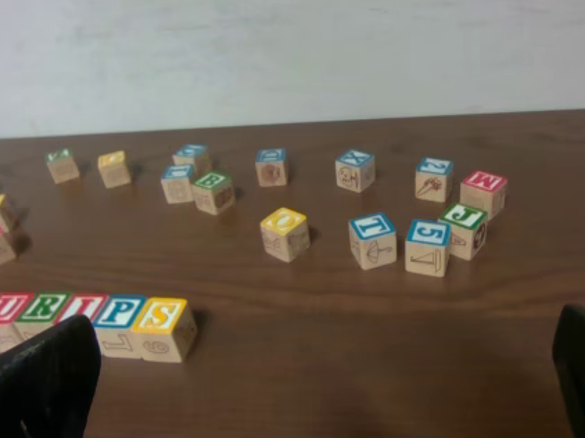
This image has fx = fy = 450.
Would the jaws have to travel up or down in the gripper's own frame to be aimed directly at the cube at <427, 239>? down
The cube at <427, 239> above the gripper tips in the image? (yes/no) yes
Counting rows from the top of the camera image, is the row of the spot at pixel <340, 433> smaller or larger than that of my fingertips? larger
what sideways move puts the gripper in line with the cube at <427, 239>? right: 81 mm
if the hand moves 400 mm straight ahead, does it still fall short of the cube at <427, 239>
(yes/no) no
